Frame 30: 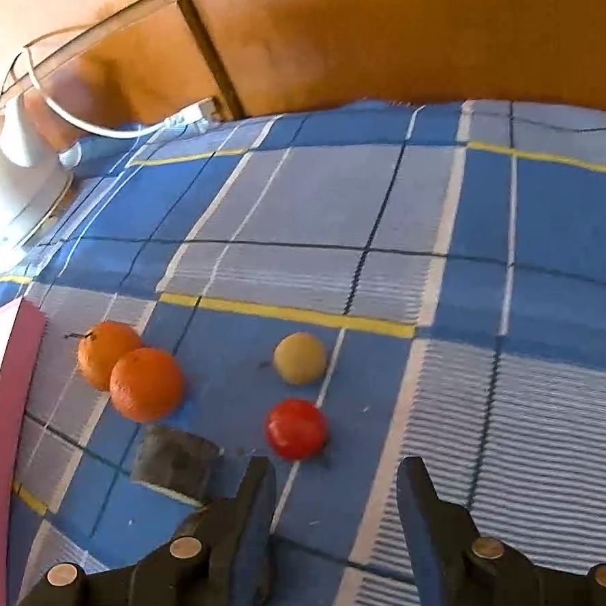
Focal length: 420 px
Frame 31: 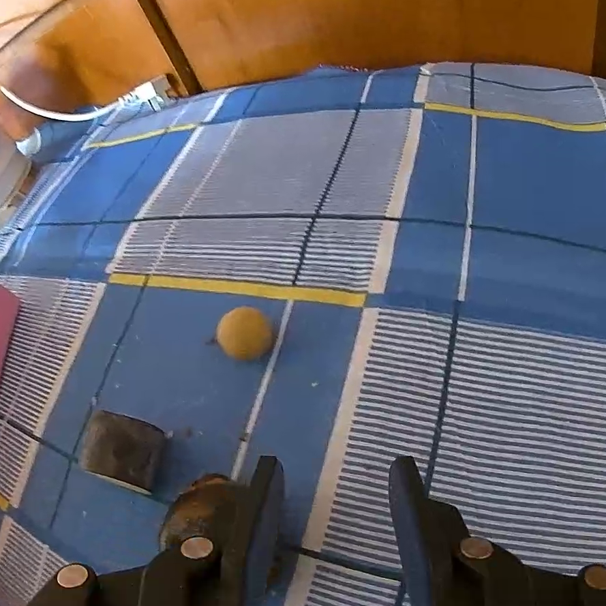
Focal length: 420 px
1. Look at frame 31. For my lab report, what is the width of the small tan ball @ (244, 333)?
1.0 in
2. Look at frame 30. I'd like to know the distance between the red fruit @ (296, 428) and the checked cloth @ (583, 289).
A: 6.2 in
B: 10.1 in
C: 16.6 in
A
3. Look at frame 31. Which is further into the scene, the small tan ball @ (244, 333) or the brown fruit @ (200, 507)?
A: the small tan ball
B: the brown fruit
A
